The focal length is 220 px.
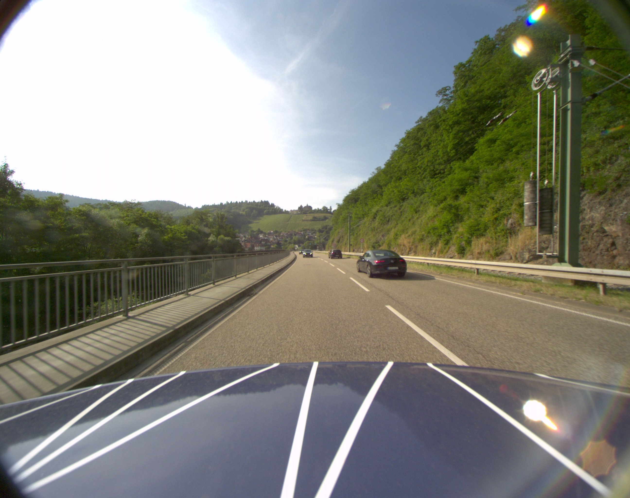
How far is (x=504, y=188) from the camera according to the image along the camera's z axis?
18.9 meters

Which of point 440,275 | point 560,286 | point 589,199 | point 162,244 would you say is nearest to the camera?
point 560,286

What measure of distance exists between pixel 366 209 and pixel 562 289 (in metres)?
59.1

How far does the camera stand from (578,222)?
262 inches

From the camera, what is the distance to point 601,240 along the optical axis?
11.5 metres

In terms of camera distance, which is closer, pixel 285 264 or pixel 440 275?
pixel 440 275

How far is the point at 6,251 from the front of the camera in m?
19.1

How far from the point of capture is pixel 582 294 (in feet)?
19.1

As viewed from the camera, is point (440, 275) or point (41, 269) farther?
point (41, 269)

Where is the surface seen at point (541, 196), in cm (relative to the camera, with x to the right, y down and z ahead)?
(771, -189, 758)

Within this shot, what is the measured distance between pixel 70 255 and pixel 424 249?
1673 inches

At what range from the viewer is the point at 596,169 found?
42.1 ft

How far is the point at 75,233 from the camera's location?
25879mm

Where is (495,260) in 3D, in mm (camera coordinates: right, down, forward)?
(14726, 706, 18156)

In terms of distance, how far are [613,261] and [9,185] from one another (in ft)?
158

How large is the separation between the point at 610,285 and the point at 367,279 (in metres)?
7.60

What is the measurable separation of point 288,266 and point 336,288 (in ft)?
44.1

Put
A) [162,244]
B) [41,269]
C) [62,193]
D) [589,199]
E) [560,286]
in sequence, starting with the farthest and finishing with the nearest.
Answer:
[162,244]
[62,193]
[41,269]
[589,199]
[560,286]

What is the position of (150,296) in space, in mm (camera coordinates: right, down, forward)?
(-4085, 1118, 5463)

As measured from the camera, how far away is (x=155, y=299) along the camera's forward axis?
558cm

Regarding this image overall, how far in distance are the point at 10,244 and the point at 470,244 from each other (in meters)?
42.1

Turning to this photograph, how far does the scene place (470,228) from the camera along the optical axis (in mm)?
21306
